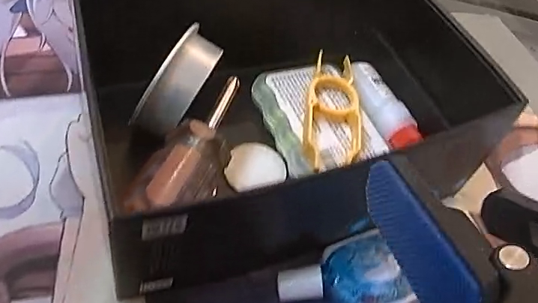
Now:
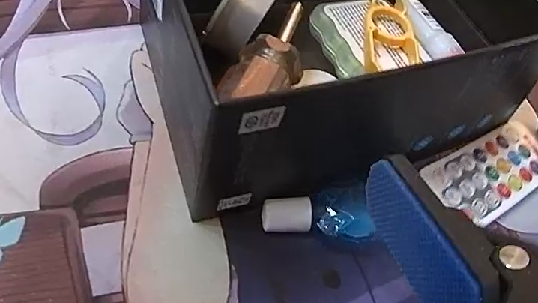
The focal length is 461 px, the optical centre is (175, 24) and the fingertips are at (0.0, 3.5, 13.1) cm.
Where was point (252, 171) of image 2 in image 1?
[168, 260]
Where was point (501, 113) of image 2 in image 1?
[451, 186]
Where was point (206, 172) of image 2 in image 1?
[120, 263]
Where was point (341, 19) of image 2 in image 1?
[283, 90]
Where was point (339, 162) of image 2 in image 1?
[265, 249]
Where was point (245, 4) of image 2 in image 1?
[175, 84]
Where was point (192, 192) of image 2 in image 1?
[116, 272]
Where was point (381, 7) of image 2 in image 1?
[326, 77]
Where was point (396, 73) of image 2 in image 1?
[318, 173]
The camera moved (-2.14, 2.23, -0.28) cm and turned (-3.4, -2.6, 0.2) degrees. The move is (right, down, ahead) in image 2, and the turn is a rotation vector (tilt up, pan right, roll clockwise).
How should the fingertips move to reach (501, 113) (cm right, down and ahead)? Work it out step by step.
Match in image 1: (451, 186)
Lens distortion: too large to triangulate
Depth ≈ 18.1 cm
Right of the camera ≈ 15.9 cm
Down from the camera ≈ 4.3 cm
Offset = (right, down, depth) - fingertips = (15.9, 4.3, 18.1) - (0.0, 3.5, 13.1) = (15.9, 0.8, 5.0) cm
Is that point where the fingertips would close? no
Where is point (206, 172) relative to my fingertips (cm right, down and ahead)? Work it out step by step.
Match in image 1: (120, 263)
Lens distortion: too large to triangulate
Depth ≈ 13.9 cm
Right of the camera ≈ 1.0 cm
Down from the camera ≈ 4.6 cm
Offset = (right, down, depth) - fingertips = (1.0, 4.6, 13.9) - (0.0, 3.5, 13.1) = (1.0, 1.1, 0.8) cm
Is that point where the fingertips would close? maybe
